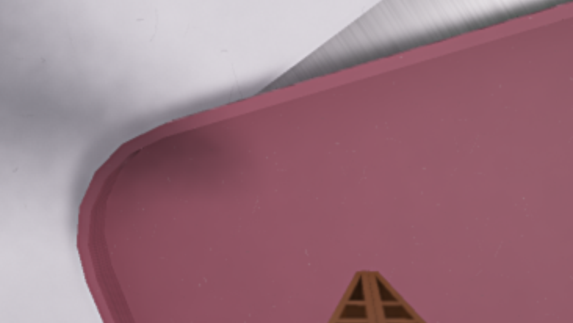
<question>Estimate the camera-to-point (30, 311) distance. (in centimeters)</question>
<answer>Point (30, 311) sits about 27.6 cm away.</answer>
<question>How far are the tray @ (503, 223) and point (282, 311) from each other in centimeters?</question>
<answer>I get 11.5 cm.</answer>
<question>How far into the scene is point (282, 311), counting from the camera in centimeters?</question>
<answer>Looks like 25.8 cm.</answer>
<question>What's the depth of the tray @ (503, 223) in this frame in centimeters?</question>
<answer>It's 23.7 cm away.</answer>
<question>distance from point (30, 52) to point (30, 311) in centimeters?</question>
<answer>Around 13.2 cm, point to point.</answer>
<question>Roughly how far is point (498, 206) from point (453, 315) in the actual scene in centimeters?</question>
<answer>Straight line: 5.9 cm.</answer>
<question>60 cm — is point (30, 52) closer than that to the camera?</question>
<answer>Yes.</answer>
